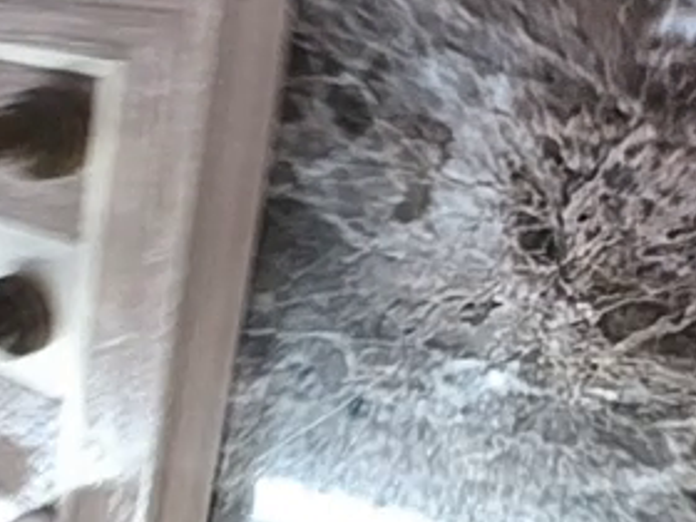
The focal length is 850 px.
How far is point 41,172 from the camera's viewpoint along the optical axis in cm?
13.7

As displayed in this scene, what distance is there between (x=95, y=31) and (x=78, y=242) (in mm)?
37

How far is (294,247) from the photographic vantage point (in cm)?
15.9

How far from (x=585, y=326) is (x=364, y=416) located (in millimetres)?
45

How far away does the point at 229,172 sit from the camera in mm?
143

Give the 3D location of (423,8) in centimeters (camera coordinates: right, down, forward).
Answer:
(1.4, -4.3, 14.3)

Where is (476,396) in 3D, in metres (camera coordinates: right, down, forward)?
(0.023, 0.024, 0.153)

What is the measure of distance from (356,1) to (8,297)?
3.24 inches

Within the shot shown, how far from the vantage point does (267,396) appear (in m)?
0.167

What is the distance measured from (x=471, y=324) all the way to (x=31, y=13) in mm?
97

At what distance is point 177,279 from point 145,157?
0.069 ft

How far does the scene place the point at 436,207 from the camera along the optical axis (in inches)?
5.87

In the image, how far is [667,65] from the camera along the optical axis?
13.2 centimetres

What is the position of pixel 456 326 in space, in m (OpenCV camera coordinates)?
(0.019, 0.012, 0.152)

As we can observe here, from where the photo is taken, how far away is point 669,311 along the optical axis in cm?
13.9

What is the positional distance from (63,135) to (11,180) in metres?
0.020

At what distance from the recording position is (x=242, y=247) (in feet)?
0.504

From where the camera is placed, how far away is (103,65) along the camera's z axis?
13.7 centimetres
